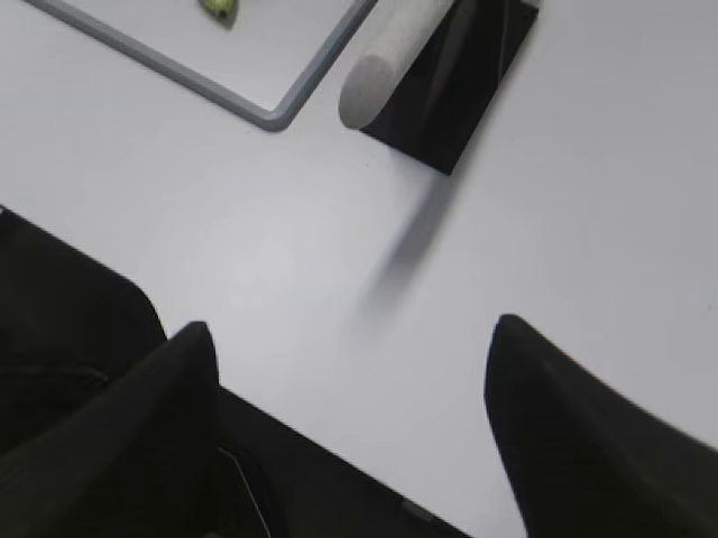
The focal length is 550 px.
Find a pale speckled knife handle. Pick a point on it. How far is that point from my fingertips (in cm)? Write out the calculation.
Where the fingertips would meet: pixel (356, 363), depth ≈ 12.1 cm
Pale speckled knife handle: pixel (385, 62), depth ≈ 20.9 cm
Ahead = object depth − fingertip depth = 20.9 − 12.1 = 8.8 cm
Right of the fingertips ≈ 1.0 cm
Down from the fingertips ≈ -9.6 cm
Straight-line distance = √(ahead² + right² + down²) = √(8.8² + 1.0² + (-9.6)²) = 13.1 cm
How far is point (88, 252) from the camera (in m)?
0.328
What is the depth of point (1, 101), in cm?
35.8
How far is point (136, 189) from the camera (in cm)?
34.3
